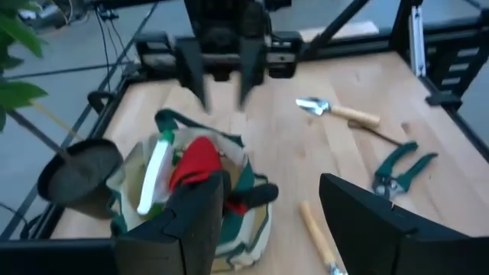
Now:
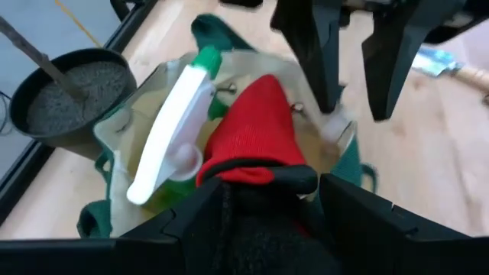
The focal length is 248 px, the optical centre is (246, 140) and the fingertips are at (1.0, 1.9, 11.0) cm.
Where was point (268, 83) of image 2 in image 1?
[202, 140]
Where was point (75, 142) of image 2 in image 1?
[85, 203]
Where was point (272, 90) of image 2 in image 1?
[205, 143]
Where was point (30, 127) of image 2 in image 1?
[53, 197]
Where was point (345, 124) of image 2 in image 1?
[243, 154]
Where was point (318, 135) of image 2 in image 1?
[235, 164]
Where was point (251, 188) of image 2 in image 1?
[200, 182]
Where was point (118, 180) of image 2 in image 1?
[125, 204]
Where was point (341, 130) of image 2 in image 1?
[242, 158]
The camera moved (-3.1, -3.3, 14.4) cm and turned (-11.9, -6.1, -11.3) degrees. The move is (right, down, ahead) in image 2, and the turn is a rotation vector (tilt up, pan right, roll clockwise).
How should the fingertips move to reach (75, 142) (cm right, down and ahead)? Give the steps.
Match in image 1: (85, 203)
Lens distortion: small
Without the rotation = (85, 203) rotated by (11.9, 6.1, 11.3) degrees = (119, 121)
Disparity in x = 119 - 75 = 44 px
Pixels from centre = 119 - 246 = -127 px
Depth = (focal length * move right - pixels from centre * move ahead) / disparity = (248 * (-3.1) - (-127) * 14.4) / 44 = (-768.8 - (-1828.8)) / 44 = 1060 / 44 = 24.1 cm
Right of the camera: about -16.9 cm
Down from the camera: about 0.2 cm
Offset = (right, down, depth) - fingertips = (-16.9, 0.2, 24.1) - (1.0, 1.9, 11.0) = (-17.9, -1.7, 13.1) cm
Between the fingers? no
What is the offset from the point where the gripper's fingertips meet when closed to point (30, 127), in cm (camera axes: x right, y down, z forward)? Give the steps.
Match in image 1: (53, 197)
Lens distortion: small
Without the rotation = (53, 197) rotated by (11.9, 6.1, 11.3) degrees = (92, 110)
Disparity in x = 92 - 30 = 62 px
Pixels from centre = 92 - 246 = -154 px
Depth = (focal length * move right - pixels from centre * move ahead) / disparity = (248 * (-3.1) - (-154) * 14.4) / 62 = (-768.8 - (-2217.6)) / 62 = 1448.8 / 62 = 23.4 cm
Right of the camera: about -20.6 cm
Down from the camera: about -1.2 cm
Offset = (right, down, depth) - fingertips = (-20.6, -1.2, 23.4) - (1.0, 1.9, 11.0) = (-21.6, -3.1, 12.4) cm
Between the fingers? no
